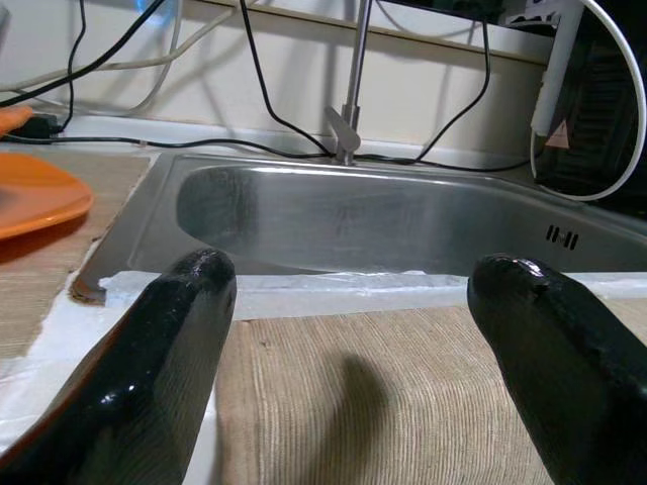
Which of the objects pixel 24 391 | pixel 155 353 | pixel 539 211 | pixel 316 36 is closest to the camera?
pixel 155 353

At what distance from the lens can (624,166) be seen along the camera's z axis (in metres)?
0.534

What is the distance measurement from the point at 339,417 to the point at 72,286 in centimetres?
12.8

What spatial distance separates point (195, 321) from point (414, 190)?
0.601 meters

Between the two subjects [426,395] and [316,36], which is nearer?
[426,395]

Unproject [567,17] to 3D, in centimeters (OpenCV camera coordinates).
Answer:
(36.4, -32.3, 61.1)

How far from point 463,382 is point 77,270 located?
0.575 feet

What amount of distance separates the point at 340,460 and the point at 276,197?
19.10 inches

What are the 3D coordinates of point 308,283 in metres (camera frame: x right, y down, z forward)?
(-0.007, 0.023, 0.195)

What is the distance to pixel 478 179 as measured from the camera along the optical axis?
2.209 ft

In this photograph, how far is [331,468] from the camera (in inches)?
4.73

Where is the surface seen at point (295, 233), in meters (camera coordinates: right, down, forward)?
(-0.041, -0.002, 0.611)

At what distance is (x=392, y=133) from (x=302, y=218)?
249 mm

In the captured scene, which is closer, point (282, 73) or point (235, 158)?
point (235, 158)

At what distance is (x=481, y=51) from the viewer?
70.1 cm

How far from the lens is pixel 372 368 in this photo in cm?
13.9

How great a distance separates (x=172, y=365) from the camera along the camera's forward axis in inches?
2.46

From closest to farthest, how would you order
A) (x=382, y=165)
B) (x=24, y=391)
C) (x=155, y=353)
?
(x=155, y=353), (x=24, y=391), (x=382, y=165)

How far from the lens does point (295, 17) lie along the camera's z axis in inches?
23.93

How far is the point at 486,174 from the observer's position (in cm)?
74.5

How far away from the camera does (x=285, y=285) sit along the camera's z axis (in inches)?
7.51

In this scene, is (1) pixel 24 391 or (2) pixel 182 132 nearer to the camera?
(1) pixel 24 391

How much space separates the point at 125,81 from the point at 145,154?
0.420 feet
